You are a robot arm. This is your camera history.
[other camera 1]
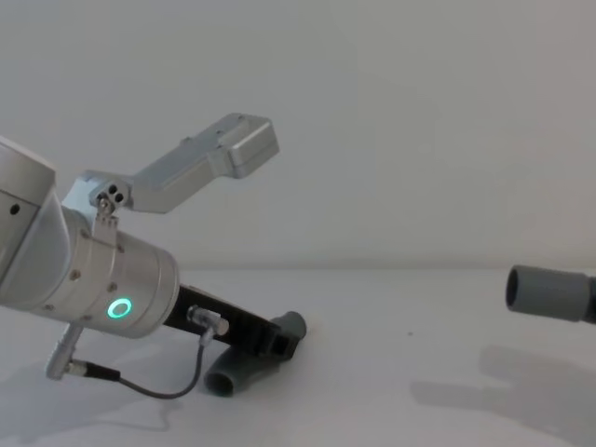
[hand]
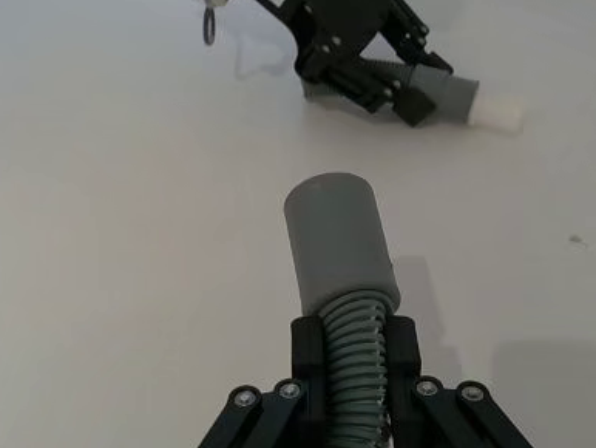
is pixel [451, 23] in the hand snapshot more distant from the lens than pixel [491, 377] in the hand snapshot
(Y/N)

Y

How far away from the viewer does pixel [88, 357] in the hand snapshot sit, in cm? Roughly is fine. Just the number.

24

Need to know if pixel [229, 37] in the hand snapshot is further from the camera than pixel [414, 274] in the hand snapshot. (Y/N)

Y

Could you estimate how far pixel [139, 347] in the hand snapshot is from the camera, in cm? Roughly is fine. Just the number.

25

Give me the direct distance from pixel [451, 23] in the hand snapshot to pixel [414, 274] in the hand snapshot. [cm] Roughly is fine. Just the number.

20

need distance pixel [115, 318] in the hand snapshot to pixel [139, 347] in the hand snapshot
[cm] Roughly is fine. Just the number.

2

